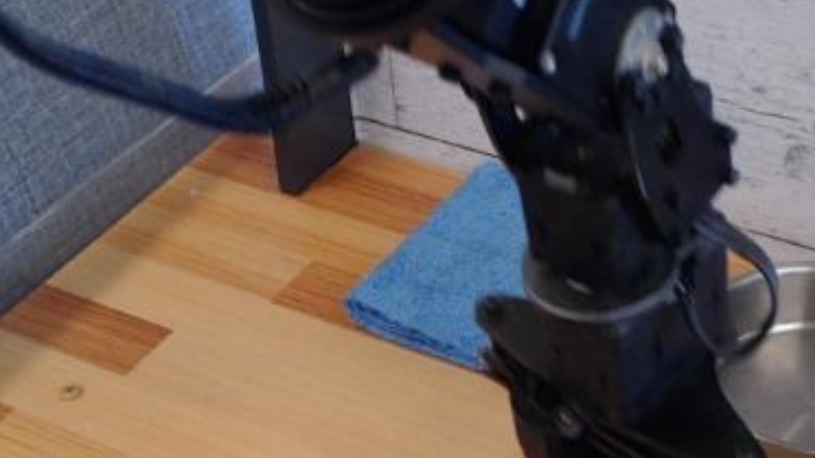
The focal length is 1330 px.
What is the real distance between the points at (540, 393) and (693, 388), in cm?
4.8
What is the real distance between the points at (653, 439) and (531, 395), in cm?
4.9
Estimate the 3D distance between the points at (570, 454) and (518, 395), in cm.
3.0
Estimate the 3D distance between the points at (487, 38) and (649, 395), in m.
0.139
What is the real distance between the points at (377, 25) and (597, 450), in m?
0.221
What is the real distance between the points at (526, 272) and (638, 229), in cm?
3.4
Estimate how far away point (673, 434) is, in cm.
35.4
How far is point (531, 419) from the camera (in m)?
0.386
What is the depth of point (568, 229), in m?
0.314
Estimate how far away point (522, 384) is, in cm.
38.9
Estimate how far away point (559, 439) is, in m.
0.397
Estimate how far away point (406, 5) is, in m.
0.206
